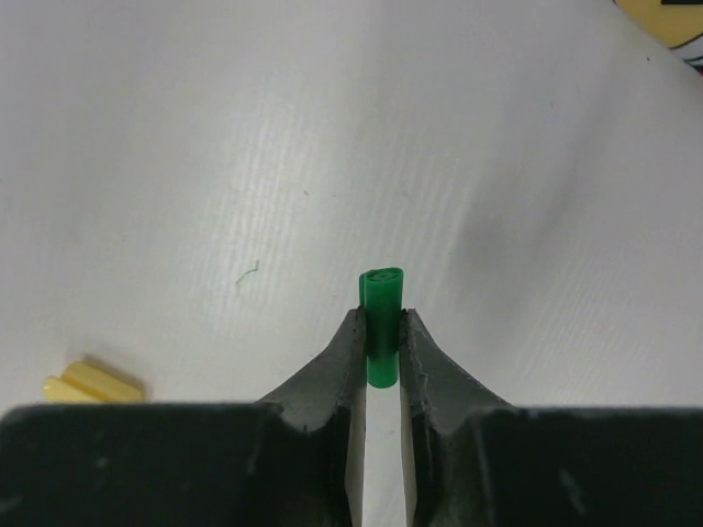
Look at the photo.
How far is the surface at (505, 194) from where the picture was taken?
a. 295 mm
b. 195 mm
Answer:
b.
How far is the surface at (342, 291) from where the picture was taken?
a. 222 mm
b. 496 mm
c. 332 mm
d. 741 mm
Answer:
a.
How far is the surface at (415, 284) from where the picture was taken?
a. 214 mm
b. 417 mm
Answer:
a.
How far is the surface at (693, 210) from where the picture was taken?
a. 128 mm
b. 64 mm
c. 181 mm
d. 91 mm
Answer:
c.
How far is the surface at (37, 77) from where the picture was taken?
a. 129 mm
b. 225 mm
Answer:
b.
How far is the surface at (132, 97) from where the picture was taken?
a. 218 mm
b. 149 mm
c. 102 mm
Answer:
a.
